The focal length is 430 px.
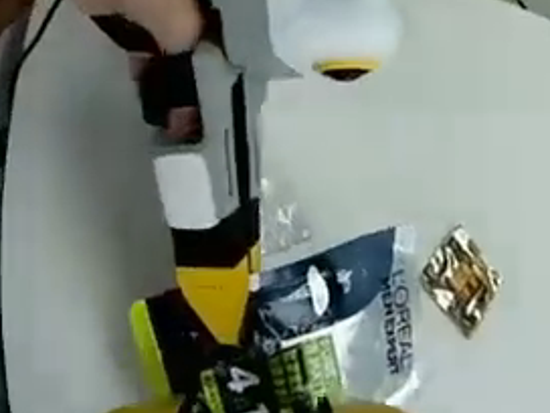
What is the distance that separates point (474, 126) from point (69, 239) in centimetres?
35.6

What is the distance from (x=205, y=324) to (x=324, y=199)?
0.131m

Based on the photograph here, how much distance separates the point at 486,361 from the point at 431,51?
0.305 meters

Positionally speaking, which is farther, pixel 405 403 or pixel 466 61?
pixel 466 61

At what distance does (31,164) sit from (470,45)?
462mm

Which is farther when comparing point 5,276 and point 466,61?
point 466,61

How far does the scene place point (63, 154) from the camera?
9.74 inches

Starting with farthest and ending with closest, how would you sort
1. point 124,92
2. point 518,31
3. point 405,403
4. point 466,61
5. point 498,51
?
point 518,31, point 498,51, point 466,61, point 124,92, point 405,403

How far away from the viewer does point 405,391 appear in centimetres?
24.5

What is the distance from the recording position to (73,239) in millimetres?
228

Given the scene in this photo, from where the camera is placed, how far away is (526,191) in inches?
14.21

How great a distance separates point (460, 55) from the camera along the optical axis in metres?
0.420

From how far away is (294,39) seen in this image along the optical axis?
0.144m

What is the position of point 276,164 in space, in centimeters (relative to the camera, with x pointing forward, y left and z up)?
(28.8, -0.1, 2.8)

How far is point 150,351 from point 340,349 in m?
0.096

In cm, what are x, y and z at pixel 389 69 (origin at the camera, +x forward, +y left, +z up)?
(36.9, -10.6, 12.5)

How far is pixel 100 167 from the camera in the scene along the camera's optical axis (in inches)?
9.90

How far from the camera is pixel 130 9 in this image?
14.8 cm

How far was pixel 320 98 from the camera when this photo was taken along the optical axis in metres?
0.328

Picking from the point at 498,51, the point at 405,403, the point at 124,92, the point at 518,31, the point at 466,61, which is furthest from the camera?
the point at 518,31

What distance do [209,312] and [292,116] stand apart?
0.175 m

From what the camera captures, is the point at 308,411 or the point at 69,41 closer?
the point at 308,411

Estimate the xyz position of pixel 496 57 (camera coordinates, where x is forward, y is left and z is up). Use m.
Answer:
(0.449, -0.271, 0.181)
